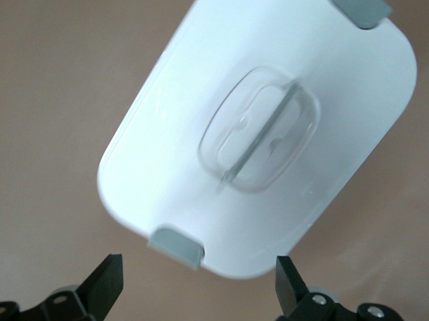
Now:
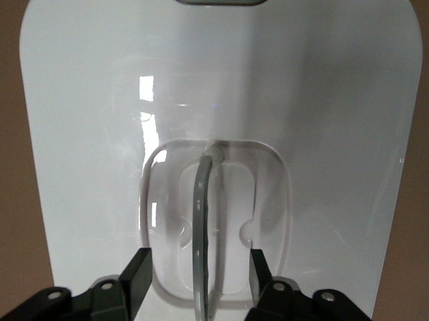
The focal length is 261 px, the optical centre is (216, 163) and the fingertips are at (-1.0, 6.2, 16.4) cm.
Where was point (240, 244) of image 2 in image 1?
[267, 148]
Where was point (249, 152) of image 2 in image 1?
[305, 100]
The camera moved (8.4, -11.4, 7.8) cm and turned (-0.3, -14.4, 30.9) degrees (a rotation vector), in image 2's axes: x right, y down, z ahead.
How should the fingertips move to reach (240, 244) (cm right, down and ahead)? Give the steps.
Match in image 1: (267, 148)
Lens distortion: small
Corrected for the turn = (267, 148) rotated by (0.3, 14.4, -30.9) degrees = (320, 101)
Parallax in y = 101 - 244 = -143 px
Pixels from centre = 101 - 163 = -62 px
Depth = (focal length * move down - pixels from centre * move ahead) / parallax = (261 * (-11.4) - (-62) * 7.8) / (-143) = (-2975.4 - (-483.6)) / (-143) = -2491.8 / (-143) = 17.4 cm
Right of the camera = (x - centre x) * depth / focal length = (240 - 216) * 17.4 / 261 = 1.6 cm
Down from the camera = (y - centre y) * depth / focal length = (244 - 163) * 17.4 / 261 = 5.4 cm
From the fingertips = (right, down, depth) - fingertips = (1.6, 5.4, 17.4) - (-1.0, 6.2, 16.4) = (2.6, -0.8, 1.0) cm
Is that point where the fingertips would close? maybe
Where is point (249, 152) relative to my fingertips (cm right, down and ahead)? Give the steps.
Match in image 1: (305, 100)
Lens distortion: small
Corrected for the turn = (305, 100) rotated by (0.3, 14.4, -30.9) degrees = (330, 33)
Parallax in y = 33 - 152 = -119 px
Pixels from centre = 33 - 163 = -130 px
Depth = (focal length * move down - pixels from centre * move ahead) / parallax = (261 * (-11.4) - (-130) * 7.8) / (-119) = (-2975.4 - (-1014)) / (-119) = -1961.4 / (-119) = 16.5 cm
Right of the camera = (x - centre x) * depth / focal length = (249 - 216) * 16.5 / 261 = 2.1 cm
Down from the camera = (y - centre y) * depth / focal length = (152 - 163) * 16.5 / 261 = -0.7 cm
From the fingertips = (right, down, depth) - fingertips = (2.1, -0.7, 16.5) - (-1.0, 6.2, 16.4) = (3.1, -6.9, 0.1) cm
Is that point where the fingertips would close? no
